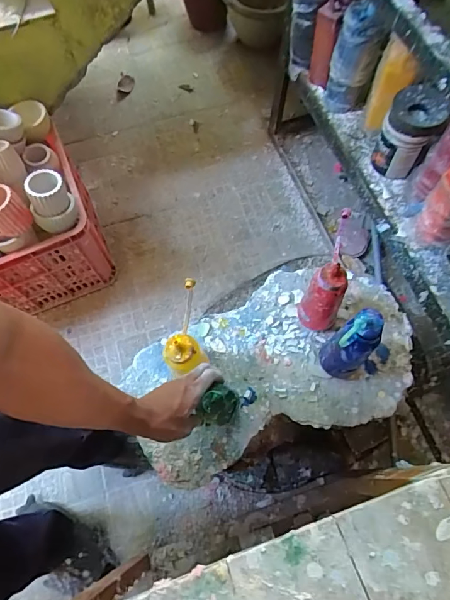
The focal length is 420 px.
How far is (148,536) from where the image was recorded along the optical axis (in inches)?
39.92

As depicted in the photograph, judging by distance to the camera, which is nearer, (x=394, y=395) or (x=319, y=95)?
(x=394, y=395)

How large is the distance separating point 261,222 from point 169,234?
0.988 ft

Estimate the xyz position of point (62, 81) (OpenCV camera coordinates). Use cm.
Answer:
(-41.9, -56.4, 107.8)

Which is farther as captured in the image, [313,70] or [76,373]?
[313,70]

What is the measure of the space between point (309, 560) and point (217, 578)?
0.078 metres

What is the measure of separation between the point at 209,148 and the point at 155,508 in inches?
46.06

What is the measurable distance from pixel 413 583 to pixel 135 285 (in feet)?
3.506

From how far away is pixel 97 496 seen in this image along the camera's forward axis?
105.3cm

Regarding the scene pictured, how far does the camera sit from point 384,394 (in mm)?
756

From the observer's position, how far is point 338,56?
100.2 cm

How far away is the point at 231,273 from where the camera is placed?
1.289 metres

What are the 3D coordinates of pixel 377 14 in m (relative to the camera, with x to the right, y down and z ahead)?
(0.321, -0.601, 0.880)

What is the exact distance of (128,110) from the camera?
156.8 cm

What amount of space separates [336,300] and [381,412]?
9.22 inches

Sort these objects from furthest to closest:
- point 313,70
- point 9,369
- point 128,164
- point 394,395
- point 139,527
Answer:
point 128,164 > point 313,70 > point 139,527 > point 394,395 > point 9,369

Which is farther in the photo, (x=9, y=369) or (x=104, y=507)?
(x=104, y=507)

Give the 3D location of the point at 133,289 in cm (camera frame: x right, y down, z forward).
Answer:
(-28.0, -3.2, 127.1)

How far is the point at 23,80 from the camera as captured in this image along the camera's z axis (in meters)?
1.052

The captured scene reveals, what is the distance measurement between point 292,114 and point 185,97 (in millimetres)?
428

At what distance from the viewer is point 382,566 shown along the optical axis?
1.118 ft

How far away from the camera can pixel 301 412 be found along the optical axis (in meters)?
0.758

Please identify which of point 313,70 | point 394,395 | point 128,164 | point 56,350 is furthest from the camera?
point 128,164
